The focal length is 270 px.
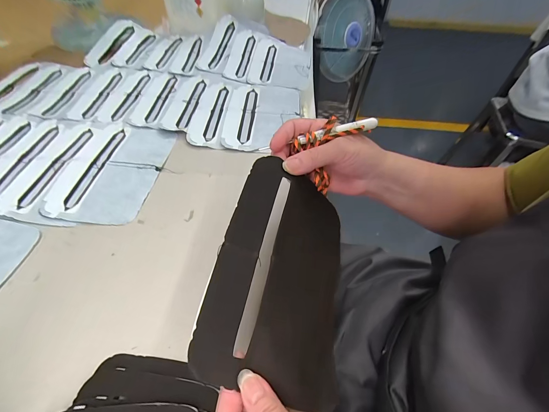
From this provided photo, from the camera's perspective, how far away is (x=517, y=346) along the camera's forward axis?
0.628ft

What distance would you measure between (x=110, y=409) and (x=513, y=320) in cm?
32.4

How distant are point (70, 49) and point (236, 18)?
1.382 ft

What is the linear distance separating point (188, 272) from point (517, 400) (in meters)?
0.292

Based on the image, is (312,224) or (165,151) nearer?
(312,224)

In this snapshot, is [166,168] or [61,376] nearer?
[61,376]

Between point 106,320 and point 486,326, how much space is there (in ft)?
1.131

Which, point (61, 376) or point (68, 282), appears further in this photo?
point (68, 282)

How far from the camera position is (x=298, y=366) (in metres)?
0.211

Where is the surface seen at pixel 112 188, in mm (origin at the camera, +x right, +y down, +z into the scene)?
(-228, -25, 382)

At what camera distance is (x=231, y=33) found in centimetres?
68.6

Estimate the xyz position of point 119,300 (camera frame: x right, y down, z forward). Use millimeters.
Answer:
(-165, 100, 288)

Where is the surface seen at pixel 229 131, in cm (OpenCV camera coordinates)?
(-7.5, -12.4, 45.0)

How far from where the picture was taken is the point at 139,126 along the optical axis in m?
0.468

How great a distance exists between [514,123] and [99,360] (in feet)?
4.675

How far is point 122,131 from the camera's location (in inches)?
18.16

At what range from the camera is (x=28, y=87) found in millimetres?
565

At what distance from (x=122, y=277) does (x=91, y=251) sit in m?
0.059

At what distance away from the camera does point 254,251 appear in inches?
9.09

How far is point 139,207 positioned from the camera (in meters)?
0.366

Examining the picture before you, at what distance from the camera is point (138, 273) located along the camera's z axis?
307 mm

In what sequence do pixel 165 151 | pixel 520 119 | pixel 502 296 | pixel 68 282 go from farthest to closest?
pixel 520 119 → pixel 165 151 → pixel 68 282 → pixel 502 296

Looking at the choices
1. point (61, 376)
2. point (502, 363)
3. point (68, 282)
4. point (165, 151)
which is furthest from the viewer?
point (165, 151)
